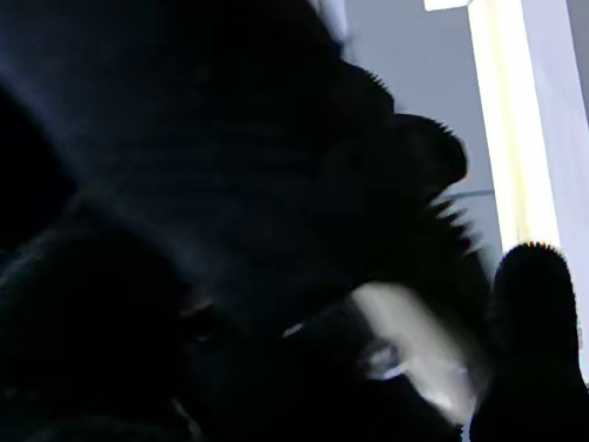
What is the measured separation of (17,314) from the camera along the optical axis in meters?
0.069

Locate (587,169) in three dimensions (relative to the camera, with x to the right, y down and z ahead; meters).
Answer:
(0.198, -0.034, 0.410)

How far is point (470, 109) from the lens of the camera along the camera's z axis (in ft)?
1.405

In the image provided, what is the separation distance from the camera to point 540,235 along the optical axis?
40.8 cm

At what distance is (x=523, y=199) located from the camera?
414 mm

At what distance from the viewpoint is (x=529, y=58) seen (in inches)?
16.77

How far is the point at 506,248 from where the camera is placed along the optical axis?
1.345 feet

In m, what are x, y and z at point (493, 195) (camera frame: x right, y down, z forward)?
(0.134, -0.017, 0.418)

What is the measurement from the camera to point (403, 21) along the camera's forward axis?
1.457ft

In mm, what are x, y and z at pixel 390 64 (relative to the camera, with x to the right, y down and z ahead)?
(69, -110, 442)

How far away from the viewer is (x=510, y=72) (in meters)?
0.427

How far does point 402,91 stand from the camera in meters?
0.437
